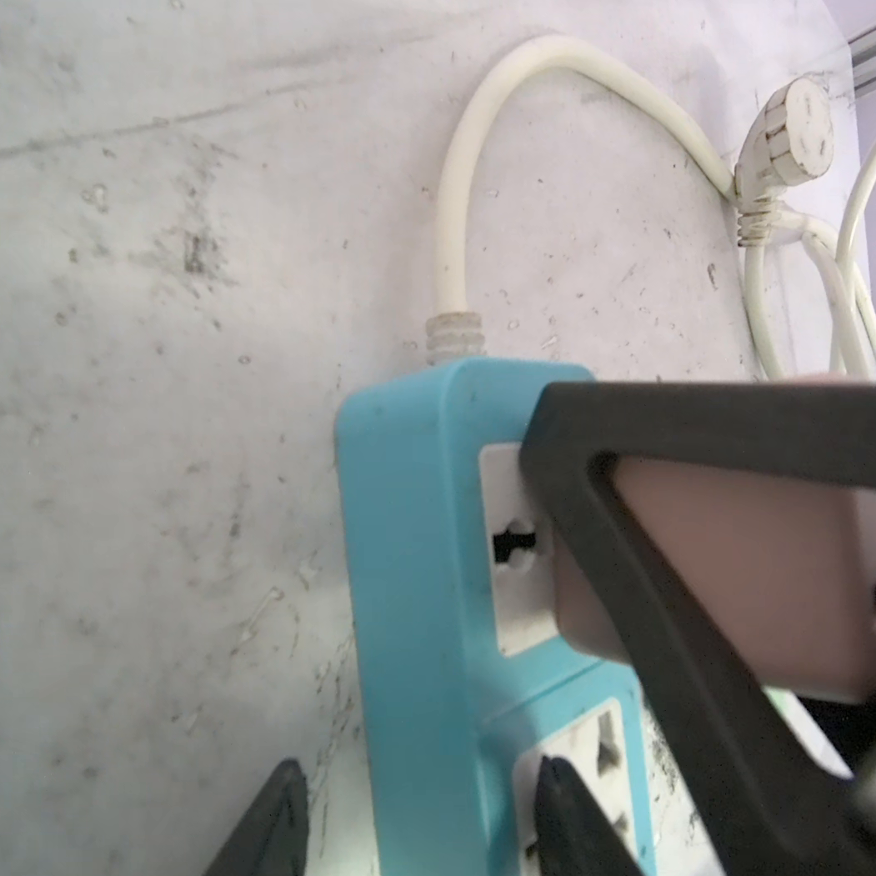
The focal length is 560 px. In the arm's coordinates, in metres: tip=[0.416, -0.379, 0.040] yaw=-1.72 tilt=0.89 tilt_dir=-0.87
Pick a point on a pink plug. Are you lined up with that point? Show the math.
Pink plug: pixel (766, 571)
Spot straight below the gripper: (421, 799)
Error right in the image ≈ 0.019 m
Error up in the image ≈ 0.034 m
Image right, in the arm's axes = (cos(yaw), sin(yaw)) = (cos(-1.72), sin(-1.72)) = (-0.149, -0.989)
Image up, in the arm's axes = (-sin(yaw), cos(yaw)) = (0.989, -0.149)
Move = error right × image right + error up × image up = 0.019 × (-0.149, -0.989) + 0.034 × (0.989, -0.149) = (0.031, -0.024) m
Target = tip + move = (0.416, -0.379) + (0.031, -0.024) = (0.447, -0.403) m
Distance to move = √(0.031² + (-0.024)²) = 0.039 m
Lined up (within 0.02 m)? 0.039 ≥ 0.02, so no
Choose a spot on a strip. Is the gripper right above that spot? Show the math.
Strip: pixel (420, 546)
Spot straight below the gripper: (421, 799)
Error right in the image ≈ -0.005 m
Error up in the image ≈ 0.039 m
Image right, in the arm's axes = (cos(yaw), sin(yaw)) = (cos(-1.72), sin(-1.72)) = (-0.149, -0.989)
Image up, in the arm's axes = (-sin(yaw), cos(yaw)) = (0.989, -0.149)
Move = error right × image right + error up × image up = -0.005 × (-0.149, -0.989) + 0.039 × (0.989, -0.149) = (0.039, -0.001) m
Target = tip + move = (0.416, -0.379) + (0.039, -0.001) = (0.455, -0.380) m
Distance to move = √(0.039² + (-0.001)²) = 0.039 m
Lined up (within 0.02 m)? 0.039 ≥ 0.02, so no
